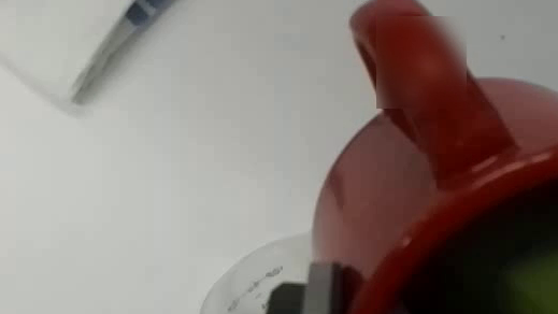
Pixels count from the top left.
**Question:** How far does the camera sit from the spot at (211, 230)?
Options: 0.083 metres | 0.266 metres | 0.149 metres | 0.474 metres
**Answer:** 0.474 metres

**Question:** How far from the camera would you say the spot at (188, 174) is?
Options: 0.464 metres | 0.212 metres
**Answer:** 0.464 metres

**Question:** What's the straight distance from the spot at (130, 281) over to the spot at (483, 191)?
Options: 0.229 metres | 0.376 metres
**Answer:** 0.376 metres

